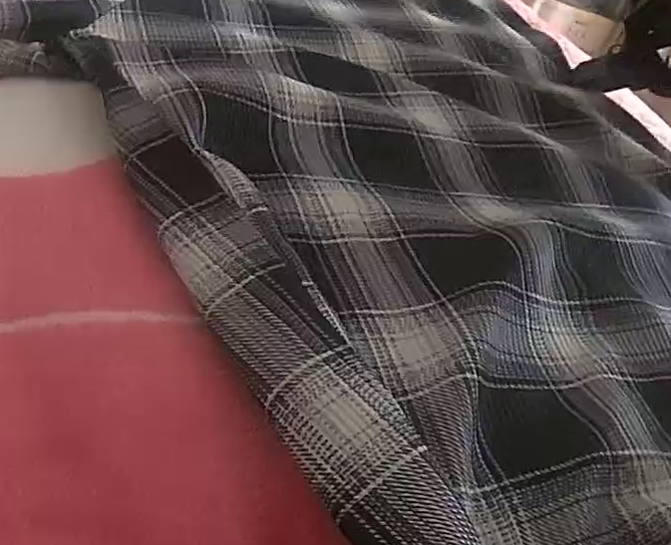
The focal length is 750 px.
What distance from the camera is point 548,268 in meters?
0.246

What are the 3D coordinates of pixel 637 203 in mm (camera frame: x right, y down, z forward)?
(134, -35, 317)

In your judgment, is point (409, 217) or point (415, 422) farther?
point (409, 217)

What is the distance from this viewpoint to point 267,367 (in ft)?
0.600

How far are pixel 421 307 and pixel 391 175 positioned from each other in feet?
0.224

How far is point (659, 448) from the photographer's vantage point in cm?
19.1

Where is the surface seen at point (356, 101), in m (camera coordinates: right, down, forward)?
(0.008, -0.071, 0.300)

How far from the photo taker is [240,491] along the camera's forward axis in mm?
157

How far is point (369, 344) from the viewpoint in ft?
0.648

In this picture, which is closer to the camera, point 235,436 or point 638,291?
point 235,436

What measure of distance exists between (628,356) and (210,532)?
14.3 cm

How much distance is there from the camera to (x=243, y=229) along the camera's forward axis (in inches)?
8.44

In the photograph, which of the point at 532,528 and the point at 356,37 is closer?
the point at 532,528

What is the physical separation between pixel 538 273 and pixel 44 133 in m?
0.175

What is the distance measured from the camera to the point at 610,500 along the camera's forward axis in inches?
6.77

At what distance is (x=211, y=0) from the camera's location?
1.124ft

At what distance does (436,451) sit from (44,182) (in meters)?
0.145

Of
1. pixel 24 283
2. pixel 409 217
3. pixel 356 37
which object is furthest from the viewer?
pixel 356 37

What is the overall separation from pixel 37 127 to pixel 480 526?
0.643 ft

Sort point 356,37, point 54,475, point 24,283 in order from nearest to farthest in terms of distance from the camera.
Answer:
1. point 54,475
2. point 24,283
3. point 356,37

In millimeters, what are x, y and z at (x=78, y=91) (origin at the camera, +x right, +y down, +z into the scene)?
(-98, -73, 271)

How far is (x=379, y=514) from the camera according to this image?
15.3cm

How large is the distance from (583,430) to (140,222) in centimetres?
14.2
